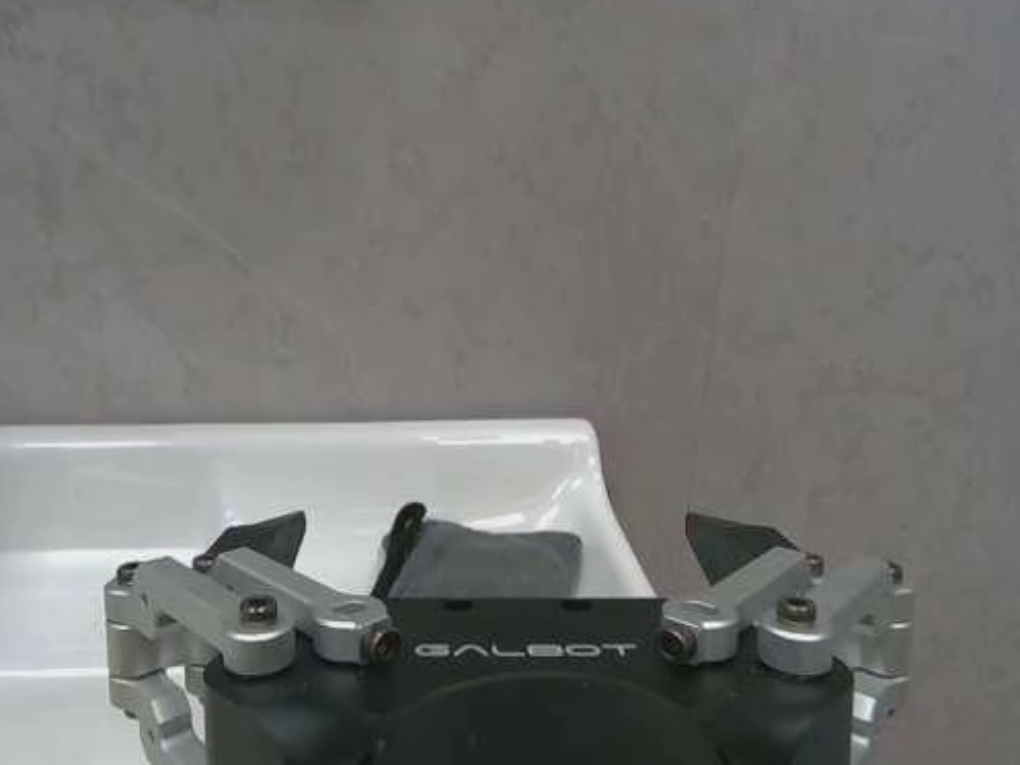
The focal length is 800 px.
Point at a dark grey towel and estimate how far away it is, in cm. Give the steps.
Location: (456, 562)
Edge pixels: (406, 558), (579, 565)
Apparent size = √((579 - 406)² + (565 - 558)²) = 173 px
Actual size ≈ 9.0 cm
Depth = focal length × actual size / apparent size = 800 × 9.0 / 173 = 41.6 cm
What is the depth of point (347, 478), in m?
0.46
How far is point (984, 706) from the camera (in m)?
0.64
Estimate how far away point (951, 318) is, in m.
0.52
